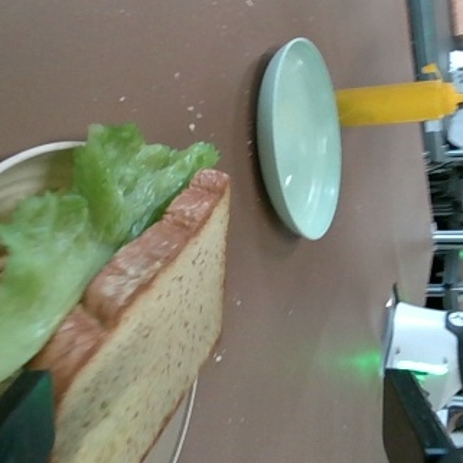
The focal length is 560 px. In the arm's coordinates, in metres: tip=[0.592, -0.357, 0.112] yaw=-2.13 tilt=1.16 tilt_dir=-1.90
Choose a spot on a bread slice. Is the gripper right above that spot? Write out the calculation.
Bread slice: at (124, 358)
Going straight down, the gripper lands at: (86, 367)
Offset right in the image ≈ 0.025 m
Offset up in the image ≈ -0.002 m
Image right, in the arm's axes = (cos(yaw), sin(yaw)) = (cos(-2.13), sin(-2.13)) = (-0.531, -0.848)
Image up, in the arm's axes = (-sin(yaw), cos(yaw)) = (0.848, -0.531)
Move = offset right × image right + offset up × image up = 0.025 × (-0.531, -0.848) + (-0.002) × (0.848, -0.531) = (-0.015, -0.020) m
Target = tip + move = (0.592, -0.357) + (-0.015, -0.020) = (0.577, -0.377) m
Length of the move = √((-0.015)² + (-0.020)²) = 0.025 m
Lined up (within 0.02 m)? 0.025 ≥ 0.02, so no
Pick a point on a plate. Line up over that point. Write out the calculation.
Plate: at (297, 108)
Going straight down, the gripper lands at: (86, 367)
Offset right in the image ≈ 0.393 m
Offset up in the image ≈ 0.177 m
Image right, in the arm's axes = (cos(yaw), sin(yaw)) = (cos(-2.13), sin(-2.13)) = (-0.531, -0.848)
Image up, in the arm's axes = (-sin(yaw), cos(yaw)) = (0.848, -0.531)
Move = offset right × image right + offset up × image up = 0.393 × (-0.531, -0.848) + 0.177 × (0.848, -0.531) = (-0.059, -0.427) m
Target = tip + move = (0.592, -0.357) + (-0.059, -0.427) = (0.533, -0.784) m
Length of the move = √((-0.059)² + (-0.427)²) = 0.431 m
Lined up before moving (within 0.02 m)? 0.431 ≥ 0.02, so no
